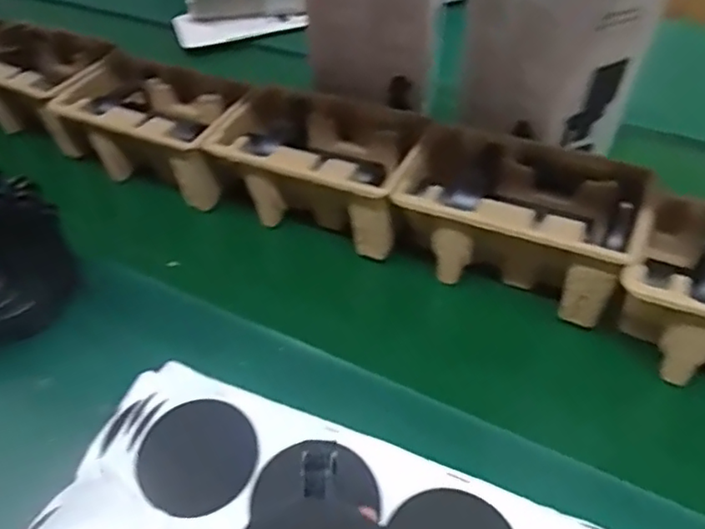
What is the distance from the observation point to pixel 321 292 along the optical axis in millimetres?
721

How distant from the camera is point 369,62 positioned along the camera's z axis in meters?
0.764

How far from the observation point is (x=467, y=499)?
44.7cm

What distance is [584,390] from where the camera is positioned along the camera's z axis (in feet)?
2.243

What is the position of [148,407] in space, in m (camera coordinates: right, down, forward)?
(-0.172, 0.120, 0.505)

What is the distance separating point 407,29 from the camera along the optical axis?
2.421 feet

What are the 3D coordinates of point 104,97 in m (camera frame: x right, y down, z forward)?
(-0.322, -0.217, 0.775)

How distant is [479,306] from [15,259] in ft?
1.657

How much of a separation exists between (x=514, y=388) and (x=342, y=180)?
12.60 inches

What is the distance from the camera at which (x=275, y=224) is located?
72.7cm

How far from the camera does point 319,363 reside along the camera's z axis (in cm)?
59.1

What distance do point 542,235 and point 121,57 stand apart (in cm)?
58.9

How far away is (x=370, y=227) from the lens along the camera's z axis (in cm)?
64.1

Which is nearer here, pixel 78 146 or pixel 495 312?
pixel 495 312

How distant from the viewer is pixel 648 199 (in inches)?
22.96

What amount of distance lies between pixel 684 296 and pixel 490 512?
236mm

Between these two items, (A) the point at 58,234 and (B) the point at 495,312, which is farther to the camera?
(B) the point at 495,312

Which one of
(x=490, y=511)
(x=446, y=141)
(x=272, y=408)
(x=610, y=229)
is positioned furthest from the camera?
(x=446, y=141)

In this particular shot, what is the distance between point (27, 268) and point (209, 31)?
62.8 cm

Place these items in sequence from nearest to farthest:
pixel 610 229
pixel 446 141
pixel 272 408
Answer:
pixel 272 408 < pixel 610 229 < pixel 446 141

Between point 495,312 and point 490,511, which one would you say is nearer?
point 490,511

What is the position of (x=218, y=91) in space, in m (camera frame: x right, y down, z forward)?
(-0.166, -0.214, 0.748)

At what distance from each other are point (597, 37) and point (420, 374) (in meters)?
0.411
